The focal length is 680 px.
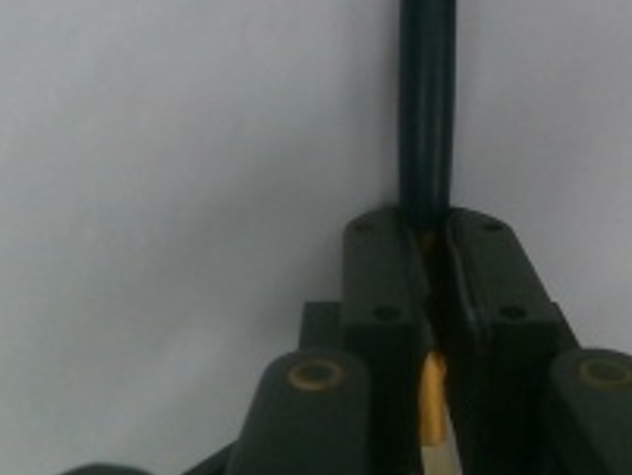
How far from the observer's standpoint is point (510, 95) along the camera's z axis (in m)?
0.106

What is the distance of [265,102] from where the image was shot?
4.04 inches

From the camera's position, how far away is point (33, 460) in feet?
0.368

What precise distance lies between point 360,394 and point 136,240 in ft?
0.170

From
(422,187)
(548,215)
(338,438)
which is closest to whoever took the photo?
(338,438)

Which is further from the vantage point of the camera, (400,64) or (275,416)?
(400,64)

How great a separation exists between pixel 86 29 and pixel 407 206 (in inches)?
2.04

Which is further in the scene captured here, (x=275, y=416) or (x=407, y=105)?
(x=407, y=105)

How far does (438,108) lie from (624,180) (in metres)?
0.042

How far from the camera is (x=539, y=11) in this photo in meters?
0.103

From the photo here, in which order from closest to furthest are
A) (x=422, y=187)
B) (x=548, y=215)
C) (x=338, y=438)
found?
1. (x=338, y=438)
2. (x=422, y=187)
3. (x=548, y=215)

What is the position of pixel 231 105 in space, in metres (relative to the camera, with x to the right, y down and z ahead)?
(-0.012, -0.020, 0.102)

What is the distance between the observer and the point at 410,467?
0.253 feet

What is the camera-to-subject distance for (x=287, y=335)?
0.365ft

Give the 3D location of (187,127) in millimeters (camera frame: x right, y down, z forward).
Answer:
(-19, -16, 102)

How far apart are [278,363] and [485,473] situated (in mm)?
28

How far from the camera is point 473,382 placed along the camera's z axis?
0.075 meters

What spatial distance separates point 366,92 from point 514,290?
0.138 ft

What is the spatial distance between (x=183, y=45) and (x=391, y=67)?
0.101 feet

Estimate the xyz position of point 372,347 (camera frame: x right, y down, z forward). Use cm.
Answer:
(0.6, 1.2, 7.3)

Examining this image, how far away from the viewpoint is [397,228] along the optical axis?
0.297ft

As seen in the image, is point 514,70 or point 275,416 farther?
point 514,70

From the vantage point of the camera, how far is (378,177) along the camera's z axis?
0.104m
